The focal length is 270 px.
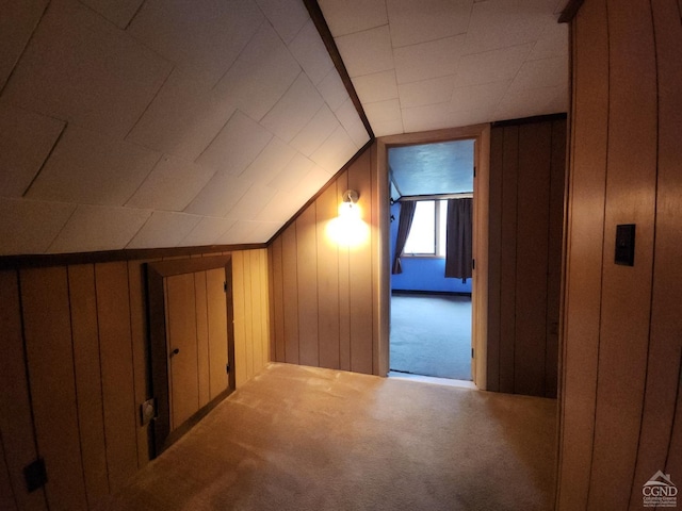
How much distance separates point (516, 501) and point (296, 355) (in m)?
1.78

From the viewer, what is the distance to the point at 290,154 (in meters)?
1.60

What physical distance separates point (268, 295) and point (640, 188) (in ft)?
7.89

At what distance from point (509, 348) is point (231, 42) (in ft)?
7.99

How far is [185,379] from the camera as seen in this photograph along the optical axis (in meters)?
1.64

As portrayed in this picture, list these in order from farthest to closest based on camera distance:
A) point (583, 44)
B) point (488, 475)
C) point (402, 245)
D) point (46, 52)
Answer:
point (402, 245) → point (488, 475) → point (583, 44) → point (46, 52)

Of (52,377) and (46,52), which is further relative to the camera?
(52,377)

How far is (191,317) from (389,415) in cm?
143

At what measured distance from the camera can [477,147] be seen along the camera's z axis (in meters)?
2.02

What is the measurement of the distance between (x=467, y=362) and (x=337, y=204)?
1.95m

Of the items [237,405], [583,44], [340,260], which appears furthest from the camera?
[340,260]

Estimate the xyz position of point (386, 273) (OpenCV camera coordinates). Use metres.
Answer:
(0.39, 0.15, 2.30)

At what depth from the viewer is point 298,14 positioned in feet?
3.11

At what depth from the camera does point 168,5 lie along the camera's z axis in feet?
2.26

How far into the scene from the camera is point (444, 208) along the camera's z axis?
20.2 ft

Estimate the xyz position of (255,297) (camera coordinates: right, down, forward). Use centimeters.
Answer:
(-75, 37, 236)

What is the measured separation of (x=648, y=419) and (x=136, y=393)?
6.46ft

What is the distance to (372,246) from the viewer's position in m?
2.22

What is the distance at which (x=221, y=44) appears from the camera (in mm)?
853

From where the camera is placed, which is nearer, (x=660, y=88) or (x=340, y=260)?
(x=660, y=88)

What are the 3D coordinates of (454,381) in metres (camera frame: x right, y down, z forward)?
(0.94, 1.04, 2.21)

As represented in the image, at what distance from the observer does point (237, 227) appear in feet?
6.23

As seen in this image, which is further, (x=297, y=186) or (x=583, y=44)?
(x=297, y=186)
